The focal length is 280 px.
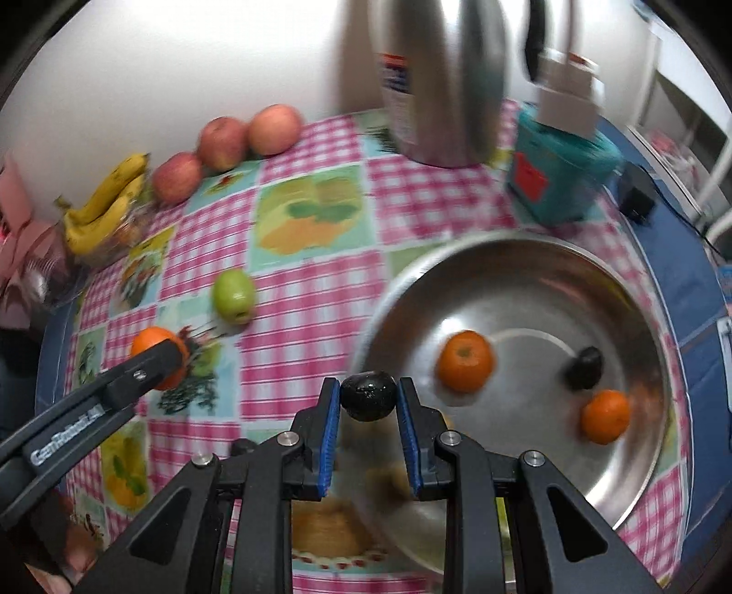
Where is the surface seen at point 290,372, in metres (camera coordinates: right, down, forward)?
(-0.054, 0.042, 0.195)

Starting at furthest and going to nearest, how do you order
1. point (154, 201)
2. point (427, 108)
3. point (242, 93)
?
point (154, 201) → point (242, 93) → point (427, 108)

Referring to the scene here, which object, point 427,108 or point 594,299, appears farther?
point 427,108

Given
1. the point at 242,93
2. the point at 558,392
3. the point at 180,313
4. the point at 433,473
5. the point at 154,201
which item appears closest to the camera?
the point at 433,473

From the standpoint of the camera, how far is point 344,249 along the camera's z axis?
0.226m

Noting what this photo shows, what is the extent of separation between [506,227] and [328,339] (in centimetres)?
17.2

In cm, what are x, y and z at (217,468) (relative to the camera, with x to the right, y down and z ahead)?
(-4.0, 4.2, 6.1)

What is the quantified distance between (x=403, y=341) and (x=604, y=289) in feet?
0.513

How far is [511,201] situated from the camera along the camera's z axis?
0.716 ft

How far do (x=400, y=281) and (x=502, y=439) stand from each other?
0.122 metres

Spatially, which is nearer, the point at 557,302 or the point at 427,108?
the point at 557,302

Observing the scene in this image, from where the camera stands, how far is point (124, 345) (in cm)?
24.1

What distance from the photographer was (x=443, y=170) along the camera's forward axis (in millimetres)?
246

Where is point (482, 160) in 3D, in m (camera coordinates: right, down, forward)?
(0.121, -0.158, 0.239)

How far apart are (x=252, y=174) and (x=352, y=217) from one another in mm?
168

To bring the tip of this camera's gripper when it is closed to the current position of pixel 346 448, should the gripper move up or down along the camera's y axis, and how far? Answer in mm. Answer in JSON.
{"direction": "down", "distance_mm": 36}

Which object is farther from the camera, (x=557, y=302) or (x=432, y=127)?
(x=432, y=127)

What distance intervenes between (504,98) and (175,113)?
423mm

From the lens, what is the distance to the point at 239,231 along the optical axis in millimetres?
257

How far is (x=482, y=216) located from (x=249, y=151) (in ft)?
1.029

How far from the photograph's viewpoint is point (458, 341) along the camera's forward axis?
0.156 meters

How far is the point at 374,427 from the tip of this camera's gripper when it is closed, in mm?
42

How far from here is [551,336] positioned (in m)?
0.170

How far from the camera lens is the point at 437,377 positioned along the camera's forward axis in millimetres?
175

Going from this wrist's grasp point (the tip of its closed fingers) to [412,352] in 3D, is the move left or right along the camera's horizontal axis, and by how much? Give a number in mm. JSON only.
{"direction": "right", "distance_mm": 30}

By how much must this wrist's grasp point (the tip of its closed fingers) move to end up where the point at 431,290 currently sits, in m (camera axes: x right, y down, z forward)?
(0.042, -0.052, 0.048)

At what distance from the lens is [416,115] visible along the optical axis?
20.6 centimetres
